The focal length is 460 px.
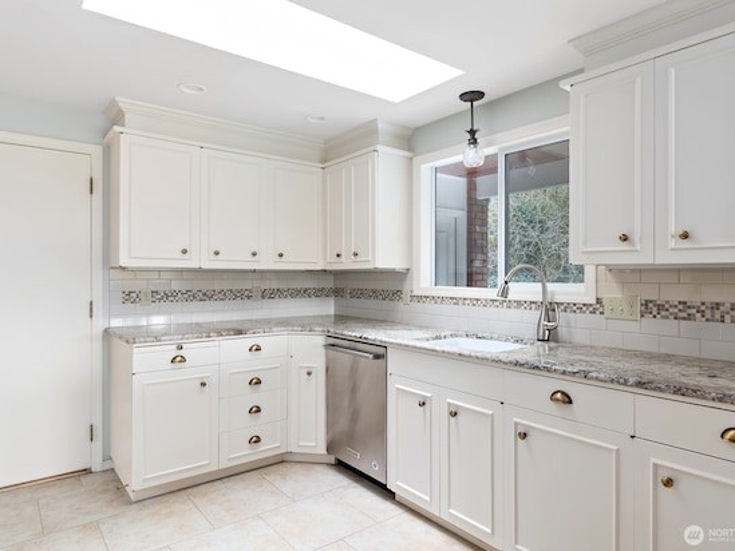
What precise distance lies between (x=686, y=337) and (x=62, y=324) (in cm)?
337

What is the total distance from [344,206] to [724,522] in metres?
2.69

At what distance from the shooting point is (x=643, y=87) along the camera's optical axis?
186 cm

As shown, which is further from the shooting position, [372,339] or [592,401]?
[372,339]

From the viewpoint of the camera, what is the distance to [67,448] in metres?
2.85

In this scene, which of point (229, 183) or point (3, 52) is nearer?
point (3, 52)

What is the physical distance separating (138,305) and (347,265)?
1.47 meters

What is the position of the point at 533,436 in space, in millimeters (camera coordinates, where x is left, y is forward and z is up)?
(-665, 1883, -647)

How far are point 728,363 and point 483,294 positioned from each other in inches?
49.5

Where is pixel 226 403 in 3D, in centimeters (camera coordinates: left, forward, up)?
(86, 282, -78)

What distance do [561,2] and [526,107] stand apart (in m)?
0.87

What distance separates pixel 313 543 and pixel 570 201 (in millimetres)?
1972

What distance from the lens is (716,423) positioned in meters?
1.42

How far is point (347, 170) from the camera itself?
3.43 metres

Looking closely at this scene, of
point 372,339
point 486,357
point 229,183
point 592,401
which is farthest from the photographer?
point 229,183

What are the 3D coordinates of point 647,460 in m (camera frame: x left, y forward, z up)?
(-0.92, 1.56, -0.61)

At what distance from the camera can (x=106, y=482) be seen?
278cm

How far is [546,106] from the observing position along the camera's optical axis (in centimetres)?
257

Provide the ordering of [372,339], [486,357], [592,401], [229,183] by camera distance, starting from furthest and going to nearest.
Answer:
[229,183] → [372,339] → [486,357] → [592,401]

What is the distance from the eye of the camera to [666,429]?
1.52 metres

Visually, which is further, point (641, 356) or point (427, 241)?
point (427, 241)

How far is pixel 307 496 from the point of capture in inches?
103

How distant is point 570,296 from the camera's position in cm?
245
